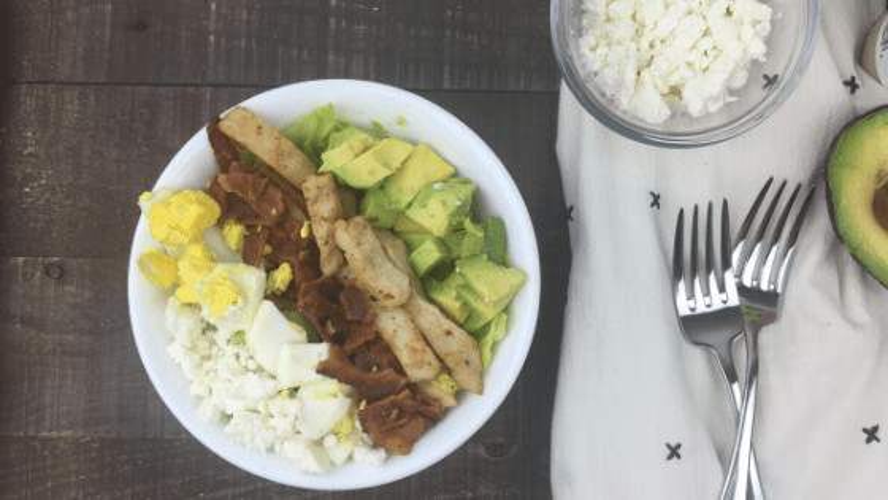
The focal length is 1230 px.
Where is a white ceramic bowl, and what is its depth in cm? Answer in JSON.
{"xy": [414, 130], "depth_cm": 49.9}
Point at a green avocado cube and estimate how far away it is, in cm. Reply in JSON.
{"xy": [373, 164], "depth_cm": 47.3}
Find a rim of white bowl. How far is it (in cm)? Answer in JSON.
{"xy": [514, 327], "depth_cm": 48.5}
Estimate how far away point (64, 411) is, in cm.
56.0
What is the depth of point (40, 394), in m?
0.56
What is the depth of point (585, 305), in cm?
52.6
